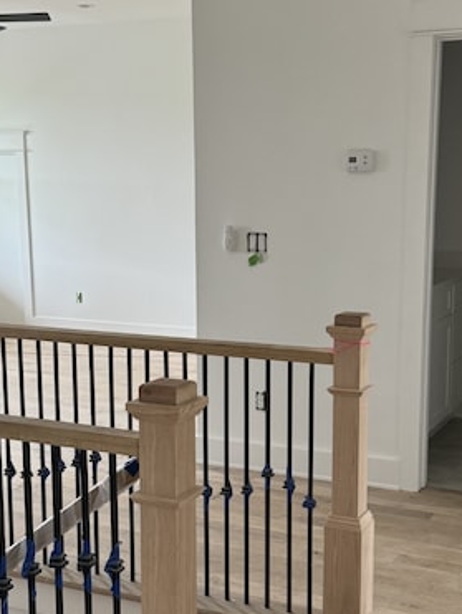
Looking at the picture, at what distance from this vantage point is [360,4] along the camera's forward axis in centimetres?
446

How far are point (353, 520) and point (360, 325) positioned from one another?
0.63m

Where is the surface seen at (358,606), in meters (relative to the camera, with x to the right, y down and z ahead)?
(0.41, 0.97, 3.13)

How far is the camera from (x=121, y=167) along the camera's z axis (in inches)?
356

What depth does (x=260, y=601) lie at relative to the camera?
346cm

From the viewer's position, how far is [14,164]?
9.58 m

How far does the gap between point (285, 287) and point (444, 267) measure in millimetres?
1619

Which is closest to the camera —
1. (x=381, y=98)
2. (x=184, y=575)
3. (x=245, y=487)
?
(x=184, y=575)

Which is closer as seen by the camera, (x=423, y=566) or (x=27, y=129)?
(x=423, y=566)

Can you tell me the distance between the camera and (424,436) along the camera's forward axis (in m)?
4.64

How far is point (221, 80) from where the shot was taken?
15.8 ft

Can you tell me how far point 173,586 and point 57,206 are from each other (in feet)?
25.2

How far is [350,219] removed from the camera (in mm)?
4594

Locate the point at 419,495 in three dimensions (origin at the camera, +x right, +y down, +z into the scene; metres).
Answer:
(0.89, 0.89, 4.56)

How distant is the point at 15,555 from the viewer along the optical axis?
12.8ft

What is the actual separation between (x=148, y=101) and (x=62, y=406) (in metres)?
3.47

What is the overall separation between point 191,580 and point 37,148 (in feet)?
25.8

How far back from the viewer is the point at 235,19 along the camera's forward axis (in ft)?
15.6

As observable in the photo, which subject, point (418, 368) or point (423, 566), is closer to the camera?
point (423, 566)

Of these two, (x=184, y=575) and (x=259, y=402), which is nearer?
(x=184, y=575)

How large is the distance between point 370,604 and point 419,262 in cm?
176

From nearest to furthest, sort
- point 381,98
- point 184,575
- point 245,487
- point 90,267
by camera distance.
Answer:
point 184,575
point 245,487
point 381,98
point 90,267

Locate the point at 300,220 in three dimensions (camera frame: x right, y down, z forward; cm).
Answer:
(33, -41, 471)
